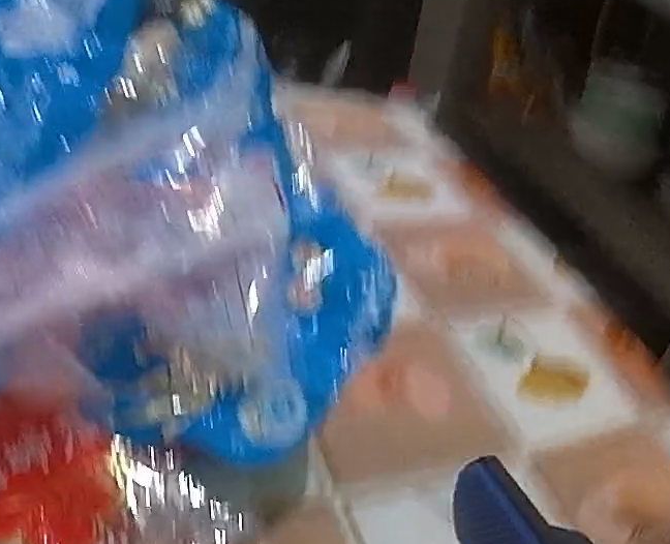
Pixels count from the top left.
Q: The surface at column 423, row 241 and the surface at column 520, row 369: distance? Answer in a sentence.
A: The surface at column 423, row 241 and the surface at column 520, row 369 are 0.119 m apart.
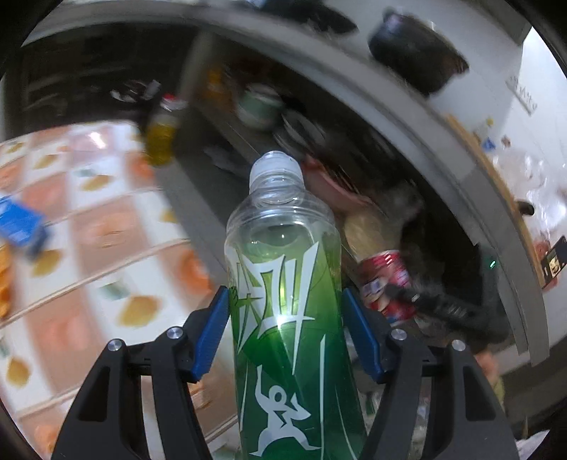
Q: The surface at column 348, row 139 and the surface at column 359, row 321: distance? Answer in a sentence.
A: The surface at column 348, row 139 and the surface at column 359, row 321 are 0.799 m apart.
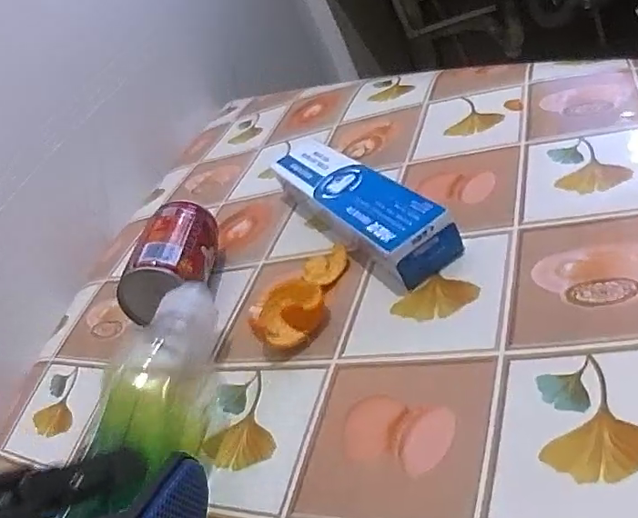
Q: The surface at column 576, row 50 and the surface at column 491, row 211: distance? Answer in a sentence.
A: The surface at column 576, row 50 and the surface at column 491, row 211 are 1.218 m apart.
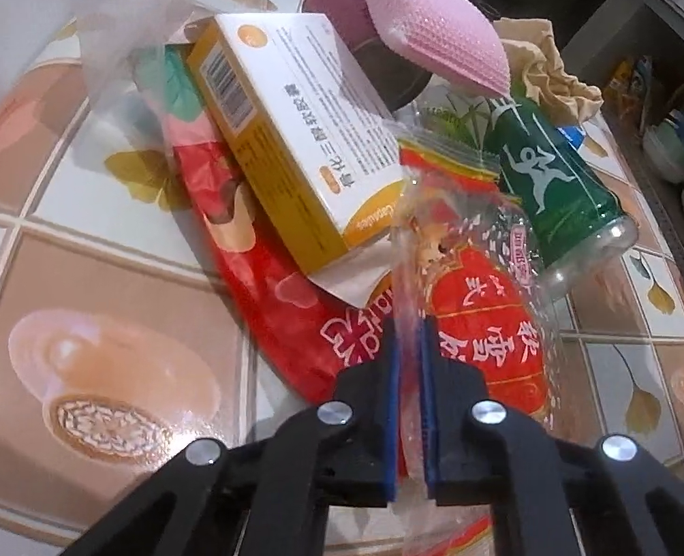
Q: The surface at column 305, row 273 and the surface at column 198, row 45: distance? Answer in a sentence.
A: The surface at column 305, row 273 and the surface at column 198, row 45 are 0.110 m apart.
